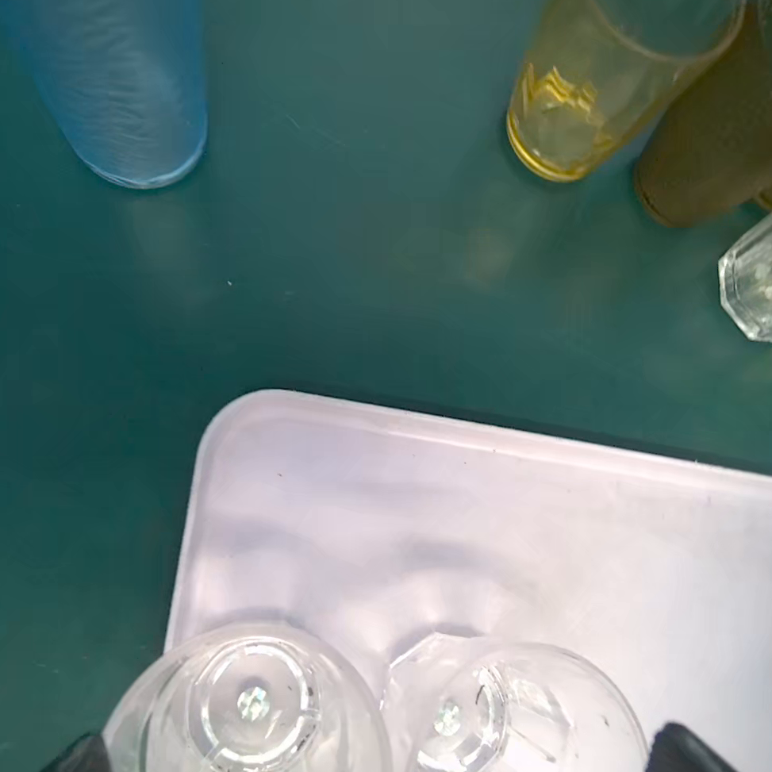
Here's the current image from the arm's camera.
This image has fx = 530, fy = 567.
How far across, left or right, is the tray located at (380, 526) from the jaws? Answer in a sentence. The left/right displacement of the tray relative to the tool tip is 0.4 centimeters right.
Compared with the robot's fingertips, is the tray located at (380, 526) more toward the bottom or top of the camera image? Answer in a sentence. The tray located at (380, 526) is nearer the top of the camera image than the robot's fingertips.
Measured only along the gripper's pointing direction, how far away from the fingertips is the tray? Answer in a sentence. The along-axis distance from the fingertips to the tray works out to 14.9 centimeters.
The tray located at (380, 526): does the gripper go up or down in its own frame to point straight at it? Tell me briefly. Shift down.
